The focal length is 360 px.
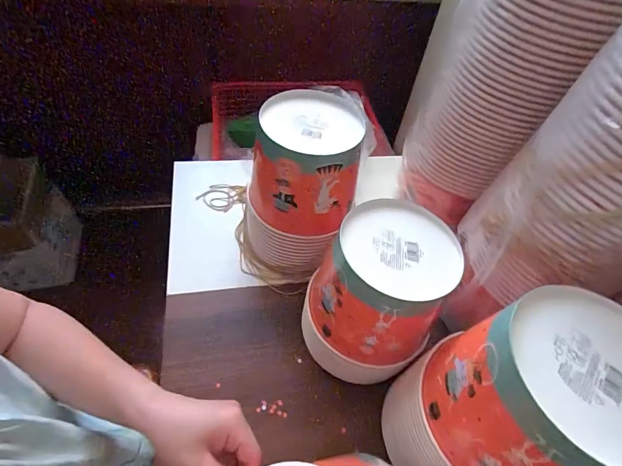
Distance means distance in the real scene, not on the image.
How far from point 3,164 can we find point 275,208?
15.46 inches

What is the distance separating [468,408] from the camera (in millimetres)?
286

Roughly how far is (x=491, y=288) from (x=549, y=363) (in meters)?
0.159

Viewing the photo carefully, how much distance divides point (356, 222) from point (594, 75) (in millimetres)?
233

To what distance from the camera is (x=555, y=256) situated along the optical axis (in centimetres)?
34.8

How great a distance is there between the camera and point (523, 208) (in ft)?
1.201

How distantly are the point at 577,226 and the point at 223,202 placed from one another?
49.9cm

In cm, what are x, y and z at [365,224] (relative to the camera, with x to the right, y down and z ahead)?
(6.0, -1.0, 39.1)

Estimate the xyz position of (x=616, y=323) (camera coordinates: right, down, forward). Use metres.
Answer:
(0.238, 0.070, 0.278)

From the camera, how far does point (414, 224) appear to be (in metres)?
0.394

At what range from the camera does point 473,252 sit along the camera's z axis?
17.12 inches

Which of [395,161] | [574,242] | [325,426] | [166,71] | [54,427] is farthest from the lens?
[395,161]

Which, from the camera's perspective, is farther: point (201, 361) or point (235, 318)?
point (235, 318)

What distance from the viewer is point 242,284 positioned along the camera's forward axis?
0.538 metres

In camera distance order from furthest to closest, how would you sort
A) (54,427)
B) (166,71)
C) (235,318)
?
(235,318) → (166,71) → (54,427)

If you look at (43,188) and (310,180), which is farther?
(43,188)

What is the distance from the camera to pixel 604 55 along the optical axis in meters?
0.282

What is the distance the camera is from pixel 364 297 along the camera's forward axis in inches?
13.68

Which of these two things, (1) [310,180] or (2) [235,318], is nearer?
(1) [310,180]

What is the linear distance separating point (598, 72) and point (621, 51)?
0.061ft

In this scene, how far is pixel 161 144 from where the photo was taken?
0.520m

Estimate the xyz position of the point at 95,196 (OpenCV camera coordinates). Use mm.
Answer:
(-337, -57, 560)

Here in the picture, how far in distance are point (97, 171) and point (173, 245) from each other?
0.158 meters
